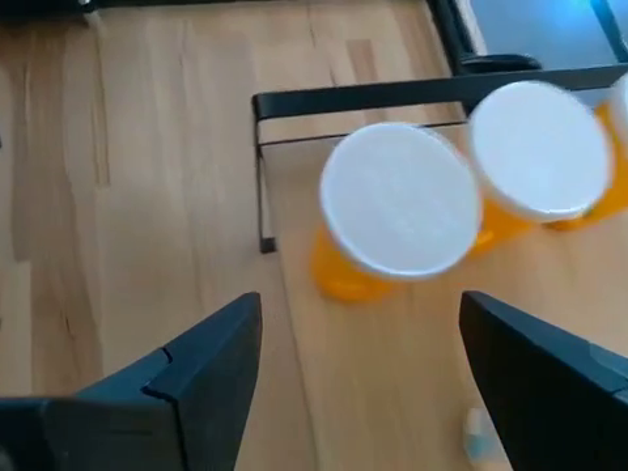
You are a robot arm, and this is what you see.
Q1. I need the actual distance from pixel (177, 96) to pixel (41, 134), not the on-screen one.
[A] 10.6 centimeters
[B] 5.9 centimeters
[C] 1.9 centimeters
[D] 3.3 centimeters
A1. A

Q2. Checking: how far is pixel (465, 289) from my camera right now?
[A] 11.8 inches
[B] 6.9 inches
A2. B

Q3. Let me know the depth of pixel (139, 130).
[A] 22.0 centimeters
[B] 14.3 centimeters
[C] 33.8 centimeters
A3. C

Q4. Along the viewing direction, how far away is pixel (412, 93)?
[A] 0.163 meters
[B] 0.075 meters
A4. A

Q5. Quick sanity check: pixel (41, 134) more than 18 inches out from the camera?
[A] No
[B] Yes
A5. A

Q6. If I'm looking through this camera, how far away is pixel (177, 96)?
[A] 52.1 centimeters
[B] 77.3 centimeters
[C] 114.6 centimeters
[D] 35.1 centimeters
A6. D

